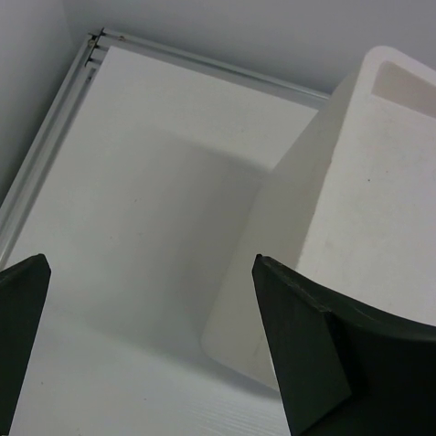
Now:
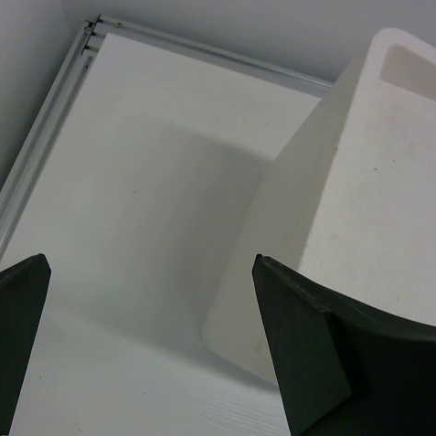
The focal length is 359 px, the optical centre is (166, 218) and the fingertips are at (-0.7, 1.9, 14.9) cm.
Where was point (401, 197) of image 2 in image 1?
[394, 207]
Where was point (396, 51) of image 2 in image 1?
[387, 68]
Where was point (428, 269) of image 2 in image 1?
[420, 276]
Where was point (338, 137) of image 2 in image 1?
[332, 149]
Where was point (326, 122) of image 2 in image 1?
[322, 134]
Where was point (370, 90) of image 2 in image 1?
[363, 104]
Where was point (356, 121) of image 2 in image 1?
[350, 134]
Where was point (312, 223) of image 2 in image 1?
[307, 232]
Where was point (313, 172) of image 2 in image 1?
[308, 182]
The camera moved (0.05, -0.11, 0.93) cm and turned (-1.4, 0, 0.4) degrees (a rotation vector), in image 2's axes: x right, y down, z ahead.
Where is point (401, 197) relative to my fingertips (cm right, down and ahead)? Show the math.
Same point in image 1: (394, 207)
Lens distortion: small
With the camera's turn undone = (394, 207) rotated by (1.4, 0, -0.4) degrees = (394, 197)
Disparity in x = 394 − 401 = -7 px, too small to triangulate
Depth by eye ≈ 26.8 cm
Right of the camera ≈ 17.8 cm
Down from the camera ≈ -1.5 cm
From the fingertips = (right, down, depth) − fingertips = (17.8, -1.5, 26.8) − (-0.7, 1.9, 14.9) = (18.5, -3.4, 11.9) cm
Between the fingers? no
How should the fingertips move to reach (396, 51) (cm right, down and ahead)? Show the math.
Same point in image 1: (387, 68)
Lens distortion: small
With the camera's turn undone = (387, 68) rotated by (1.4, 0, -0.4) degrees = (388, 56)
Disparity in x = 388 − 396 = -8 px, too small to triangulate
Depth by eye ≈ 26.6 cm
Right of the camera ≈ 17.3 cm
Down from the camera ≈ -12.5 cm
From the fingertips = (right, down, depth) − fingertips = (17.3, -12.5, 26.6) − (-0.7, 1.9, 14.9) = (18.0, -14.4, 11.7) cm
Between the fingers? no
